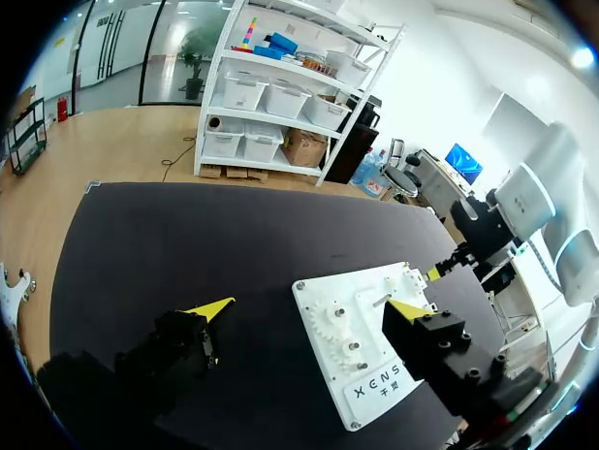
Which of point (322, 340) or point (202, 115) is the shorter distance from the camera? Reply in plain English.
Point (322, 340) is the nearer one.

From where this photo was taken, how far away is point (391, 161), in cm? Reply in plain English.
Around 149.6 cm.

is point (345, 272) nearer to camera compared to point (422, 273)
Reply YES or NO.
YES

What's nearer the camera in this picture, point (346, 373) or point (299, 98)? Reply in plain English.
Point (346, 373) is closer.

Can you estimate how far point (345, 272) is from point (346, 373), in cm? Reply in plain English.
roughly 18.5 cm

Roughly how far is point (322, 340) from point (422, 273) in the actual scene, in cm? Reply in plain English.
Best guess: 35.1 cm.

